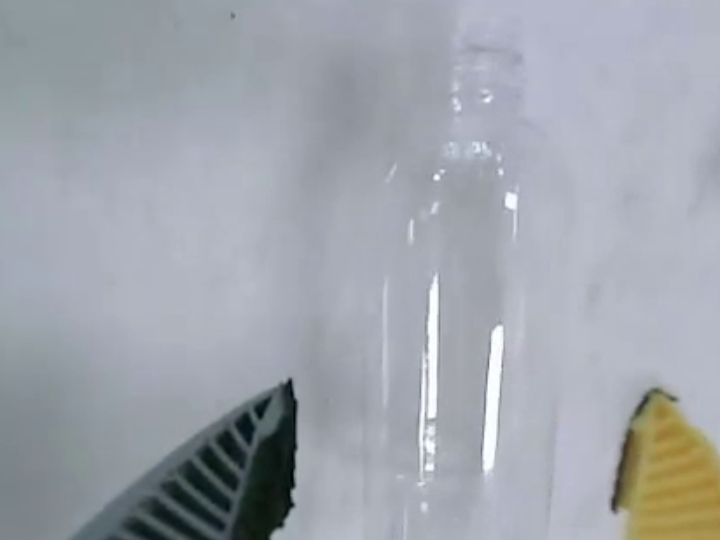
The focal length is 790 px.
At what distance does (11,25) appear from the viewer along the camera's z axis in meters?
0.169

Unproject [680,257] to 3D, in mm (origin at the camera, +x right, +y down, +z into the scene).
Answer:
(72, -3, 178)

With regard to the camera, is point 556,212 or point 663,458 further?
point 556,212

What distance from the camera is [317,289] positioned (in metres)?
0.183

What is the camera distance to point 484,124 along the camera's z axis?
172 millimetres

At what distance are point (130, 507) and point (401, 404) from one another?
101 mm

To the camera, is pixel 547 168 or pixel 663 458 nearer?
pixel 663 458

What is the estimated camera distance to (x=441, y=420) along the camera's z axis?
192mm

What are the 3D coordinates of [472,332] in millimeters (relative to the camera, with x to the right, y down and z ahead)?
(27, 15, 185)

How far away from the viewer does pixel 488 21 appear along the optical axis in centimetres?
16.6

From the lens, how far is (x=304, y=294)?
0.604 feet

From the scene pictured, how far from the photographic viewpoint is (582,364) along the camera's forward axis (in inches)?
7.34

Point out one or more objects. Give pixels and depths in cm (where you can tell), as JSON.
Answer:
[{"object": "white table", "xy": [23, 130], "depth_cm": 17.5}, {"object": "clear bottle", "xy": [467, 270]}]

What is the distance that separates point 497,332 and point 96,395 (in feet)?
0.323

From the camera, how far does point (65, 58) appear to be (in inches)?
6.72

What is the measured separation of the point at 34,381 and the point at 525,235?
0.123m

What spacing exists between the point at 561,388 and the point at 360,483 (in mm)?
55

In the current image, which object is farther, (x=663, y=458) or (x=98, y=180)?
(x=98, y=180)
